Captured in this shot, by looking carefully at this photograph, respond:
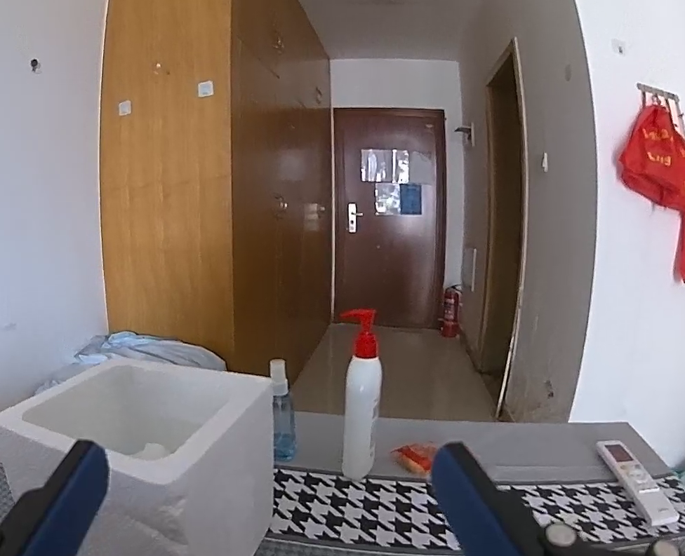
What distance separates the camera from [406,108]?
12.231 ft

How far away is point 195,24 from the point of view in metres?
1.382

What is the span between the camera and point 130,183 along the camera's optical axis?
4.936ft

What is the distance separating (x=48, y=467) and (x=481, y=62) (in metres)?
3.259

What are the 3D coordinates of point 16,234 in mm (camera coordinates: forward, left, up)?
(1084, 1025, 172)

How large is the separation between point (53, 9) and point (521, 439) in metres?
1.878

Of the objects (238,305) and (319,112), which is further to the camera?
(319,112)

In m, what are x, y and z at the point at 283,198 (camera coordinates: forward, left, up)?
(2.219, 0.298, 0.418)

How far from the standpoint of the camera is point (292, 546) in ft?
1.135

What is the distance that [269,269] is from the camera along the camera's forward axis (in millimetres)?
1995

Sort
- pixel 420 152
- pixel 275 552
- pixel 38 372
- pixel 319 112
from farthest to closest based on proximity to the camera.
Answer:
pixel 420 152, pixel 319 112, pixel 38 372, pixel 275 552

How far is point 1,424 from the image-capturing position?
224mm

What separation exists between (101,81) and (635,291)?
2167 mm

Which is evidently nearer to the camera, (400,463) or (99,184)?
(400,463)

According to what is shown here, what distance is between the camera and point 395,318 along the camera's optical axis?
4.005 m

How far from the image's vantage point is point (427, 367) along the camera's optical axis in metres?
2.981

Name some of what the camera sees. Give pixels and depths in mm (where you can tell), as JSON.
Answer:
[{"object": "small blue spray bottle", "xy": [283, 414]}, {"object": "white remote", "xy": [636, 480]}, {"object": "white pump bottle", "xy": [361, 410], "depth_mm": 453}]

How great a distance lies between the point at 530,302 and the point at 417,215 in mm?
2065
